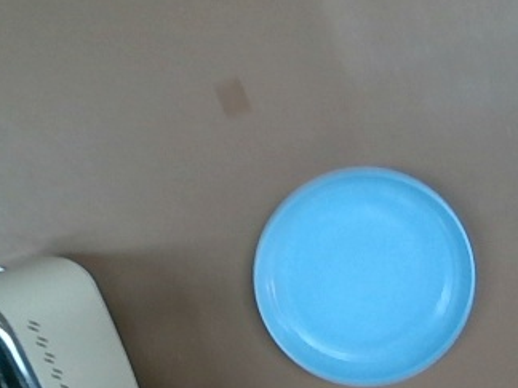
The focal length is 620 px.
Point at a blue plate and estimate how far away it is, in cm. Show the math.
Location: (363, 275)
Edge pixels: (255, 277), (474, 277)
Size in pixels = 474 - 255 = 219 px
True size ≈ 19.7 cm
Depth = focal length · true size / size in pixels = 620 · 19.7 / 219 = 55.8 cm
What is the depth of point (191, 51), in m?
0.551
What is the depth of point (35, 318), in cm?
45.7
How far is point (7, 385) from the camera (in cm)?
42.6
